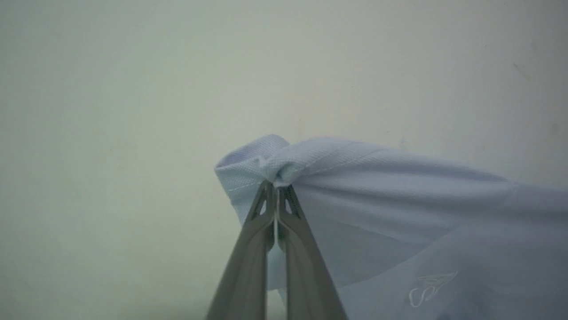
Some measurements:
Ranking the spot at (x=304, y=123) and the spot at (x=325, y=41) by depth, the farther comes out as the spot at (x=325, y=41).
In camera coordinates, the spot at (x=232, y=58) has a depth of 316 millimeters.
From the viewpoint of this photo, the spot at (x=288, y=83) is 330 millimeters away.
